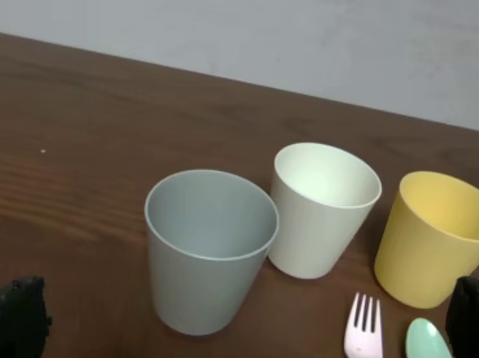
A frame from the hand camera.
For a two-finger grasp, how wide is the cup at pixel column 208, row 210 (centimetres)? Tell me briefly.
Maybe 6.5 centimeters.
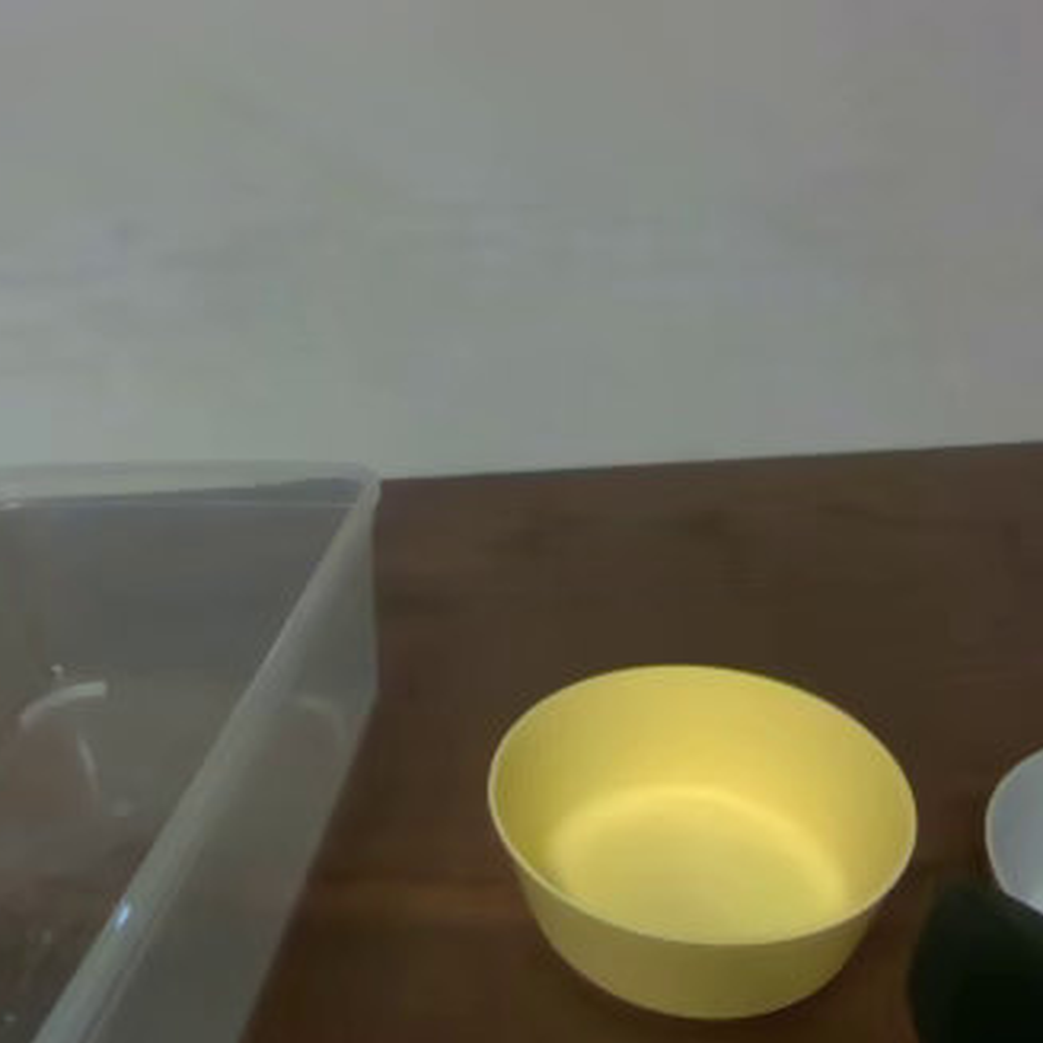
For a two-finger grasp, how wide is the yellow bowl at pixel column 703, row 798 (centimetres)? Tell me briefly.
Maybe 11.8 centimeters.
